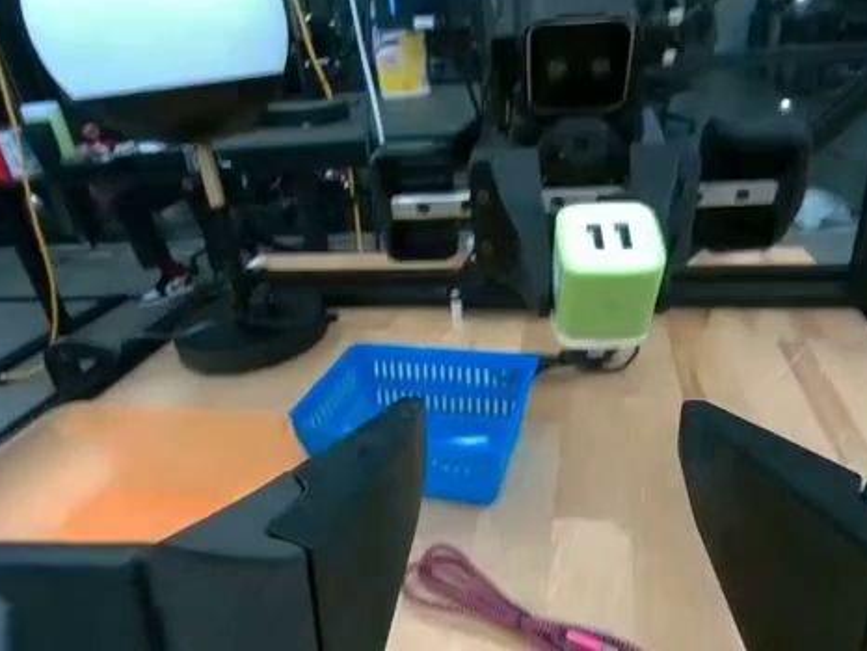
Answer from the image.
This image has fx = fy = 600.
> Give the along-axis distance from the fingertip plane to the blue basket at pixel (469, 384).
12.8 in
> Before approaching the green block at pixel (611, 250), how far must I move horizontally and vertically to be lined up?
Right 1.2 in and up 0.5 in
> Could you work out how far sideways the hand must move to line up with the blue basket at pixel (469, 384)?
Left 0.8 in
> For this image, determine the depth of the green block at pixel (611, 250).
7.6 in
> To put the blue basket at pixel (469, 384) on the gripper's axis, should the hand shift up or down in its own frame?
Down
